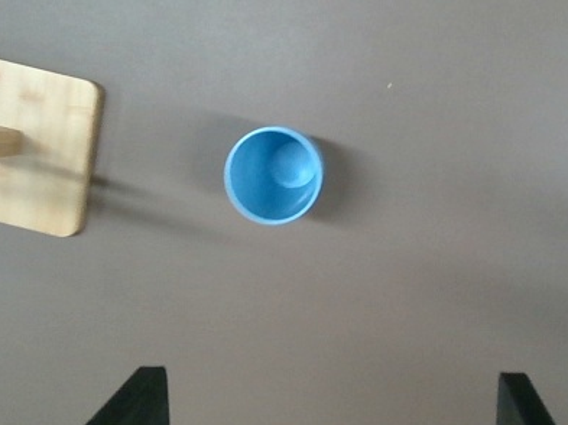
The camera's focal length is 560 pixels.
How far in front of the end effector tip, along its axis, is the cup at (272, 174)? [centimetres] 39.8 centimetres
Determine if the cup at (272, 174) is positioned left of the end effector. yep
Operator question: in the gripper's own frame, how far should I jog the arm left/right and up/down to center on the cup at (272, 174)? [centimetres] left 8.6 centimetres / up 4.4 centimetres
